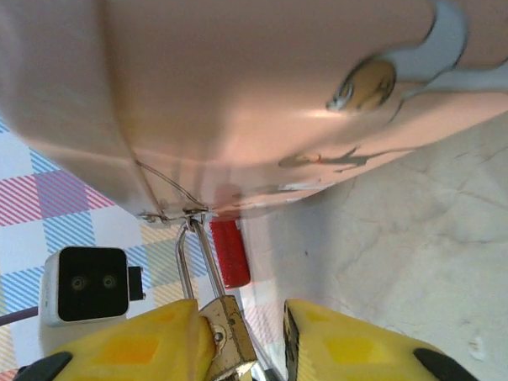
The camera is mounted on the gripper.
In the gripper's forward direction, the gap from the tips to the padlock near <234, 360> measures 0.3 in.
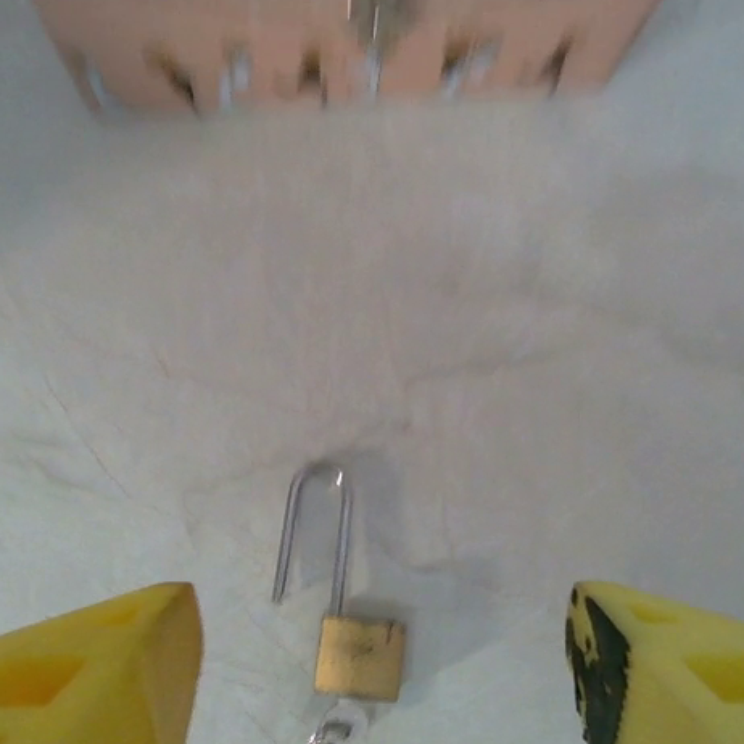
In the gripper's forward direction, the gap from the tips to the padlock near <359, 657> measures 3.3 in.
